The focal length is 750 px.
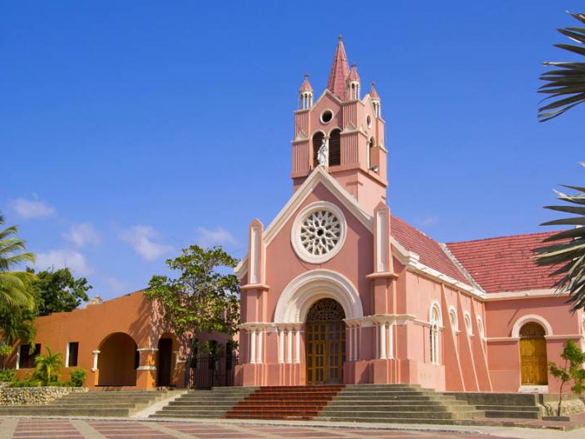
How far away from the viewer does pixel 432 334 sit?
92.7 ft

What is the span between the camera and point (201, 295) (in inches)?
1260

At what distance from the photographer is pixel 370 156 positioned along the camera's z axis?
111 ft

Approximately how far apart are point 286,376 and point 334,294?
11.7 ft

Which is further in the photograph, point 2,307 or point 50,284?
point 50,284

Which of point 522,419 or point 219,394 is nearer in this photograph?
point 522,419

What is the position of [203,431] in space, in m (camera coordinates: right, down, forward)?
(-2.21, 5.27, 18.55)

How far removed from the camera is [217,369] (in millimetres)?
33856

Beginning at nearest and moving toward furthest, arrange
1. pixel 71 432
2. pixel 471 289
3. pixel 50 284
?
pixel 71 432 → pixel 471 289 → pixel 50 284

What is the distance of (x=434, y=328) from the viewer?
93.4ft

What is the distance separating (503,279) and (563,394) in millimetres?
9115

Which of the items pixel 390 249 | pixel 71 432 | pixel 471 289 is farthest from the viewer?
pixel 471 289

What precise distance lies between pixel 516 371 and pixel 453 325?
3.92 m

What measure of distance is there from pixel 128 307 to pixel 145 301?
96cm

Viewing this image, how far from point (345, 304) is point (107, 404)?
9.62m

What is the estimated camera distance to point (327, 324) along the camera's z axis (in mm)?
28400

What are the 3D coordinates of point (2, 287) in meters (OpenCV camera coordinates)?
(-12.82, 2.98, 32.74)

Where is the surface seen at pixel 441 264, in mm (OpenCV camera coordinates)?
(6387, 1940, 32106)

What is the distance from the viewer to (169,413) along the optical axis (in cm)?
2606

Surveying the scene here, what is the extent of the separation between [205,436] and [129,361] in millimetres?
20650

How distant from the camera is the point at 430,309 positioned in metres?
28.2

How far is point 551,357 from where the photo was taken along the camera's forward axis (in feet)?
101

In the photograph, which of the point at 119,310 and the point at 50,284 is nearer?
the point at 119,310
